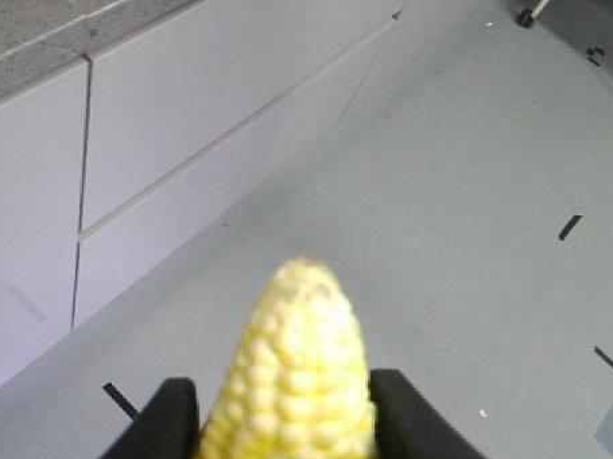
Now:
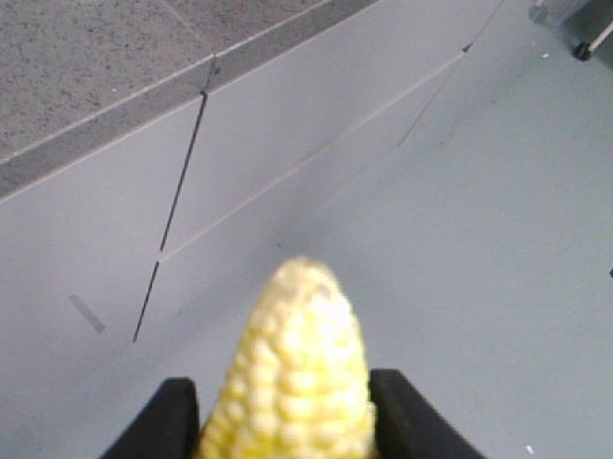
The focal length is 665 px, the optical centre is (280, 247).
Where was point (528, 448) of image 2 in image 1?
[482, 413]
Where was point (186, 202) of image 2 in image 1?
[97, 179]
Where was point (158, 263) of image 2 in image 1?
[80, 244]
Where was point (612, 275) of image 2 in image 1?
[560, 238]
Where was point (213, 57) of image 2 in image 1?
[85, 18]
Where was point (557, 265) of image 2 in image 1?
[505, 231]
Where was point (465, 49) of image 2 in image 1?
[395, 16]
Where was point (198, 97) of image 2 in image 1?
[82, 63]
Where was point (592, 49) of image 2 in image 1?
[534, 15]
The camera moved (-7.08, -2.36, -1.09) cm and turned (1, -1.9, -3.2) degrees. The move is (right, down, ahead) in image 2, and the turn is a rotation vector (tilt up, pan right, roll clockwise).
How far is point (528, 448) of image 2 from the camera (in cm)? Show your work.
Match in image 1: (482, 413)
Lens distortion: small
Corrected for the turn = (482, 413) rotated by (-1, 1.9, 3.2) degrees = (497, 439)
Disparity in x = 497 - 528 = -31 px
Pixels from centre = 497 - 280 = 217 px
Depth = (focal length × move right - pixels from centre × move ahead) / disparity = (665 × (-7.08) - 217 × (-1.09)) / (-31) = (-4708.2 - (-236.53)) / (-31) = -4471.67 / (-31) = 144.2 cm
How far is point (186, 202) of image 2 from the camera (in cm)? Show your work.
Match in image 1: (97, 179)
Lens distortion: small
Corrected for the turn = (97, 179) rotated by (-1, 1.9, 3.2) degrees = (125, 182)
Disparity in x = 125 - 186 = -61 px
Pixels from centre = 125 - 280 = -155 px
Depth = (focal length × move right - pixels from centre × move ahead) / disparity = (665 × (-7.08) - (-155) × (-1.09)) / (-61) = (-4708.2 - 168.95) / (-61) = -4877.15 / (-61) = 80.0 cm
